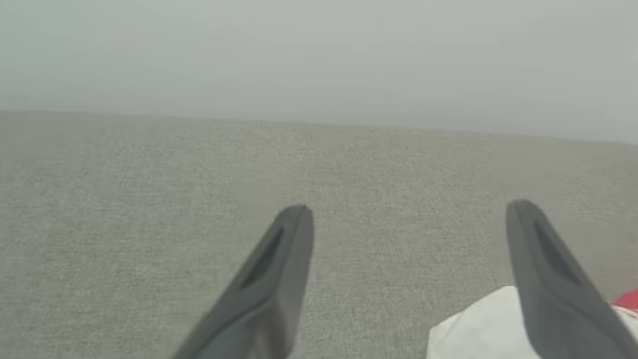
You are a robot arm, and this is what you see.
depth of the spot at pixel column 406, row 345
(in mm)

~258 mm

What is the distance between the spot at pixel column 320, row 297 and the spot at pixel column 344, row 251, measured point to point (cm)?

~4.0 cm

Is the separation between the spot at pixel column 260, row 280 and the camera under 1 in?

Nope

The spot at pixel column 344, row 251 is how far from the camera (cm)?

~31.4 cm

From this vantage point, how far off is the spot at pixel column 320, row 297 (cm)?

~28.3 cm

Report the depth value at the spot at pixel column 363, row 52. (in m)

~0.608 m

